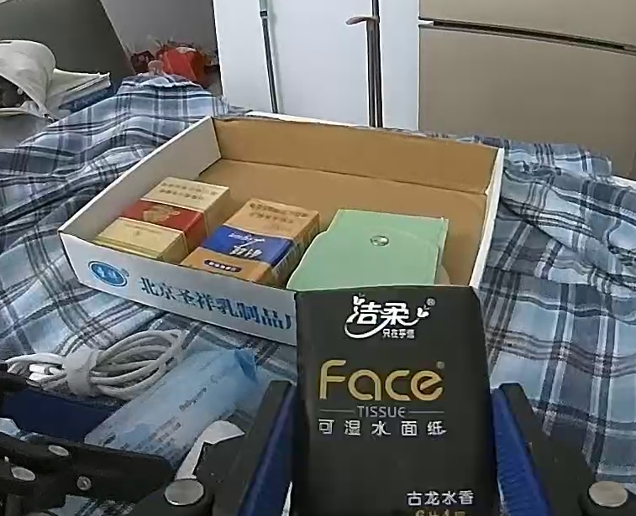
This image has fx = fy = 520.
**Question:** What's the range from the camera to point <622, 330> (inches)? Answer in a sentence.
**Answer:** The z-distance from the camera to point <622, 330> is 9.4 in.

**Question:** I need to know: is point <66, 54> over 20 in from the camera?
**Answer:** yep

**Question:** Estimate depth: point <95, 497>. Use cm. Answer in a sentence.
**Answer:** In this image, the depth of point <95, 497> is roughly 15.0 cm.

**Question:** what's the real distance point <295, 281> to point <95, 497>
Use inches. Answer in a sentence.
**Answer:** The vector from point <295, 281> to point <95, 497> has a length of 5.5 in.

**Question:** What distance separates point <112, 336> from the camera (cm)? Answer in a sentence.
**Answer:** Point <112, 336> lies at roughly 26.9 cm from the camera.

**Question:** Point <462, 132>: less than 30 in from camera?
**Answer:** nope

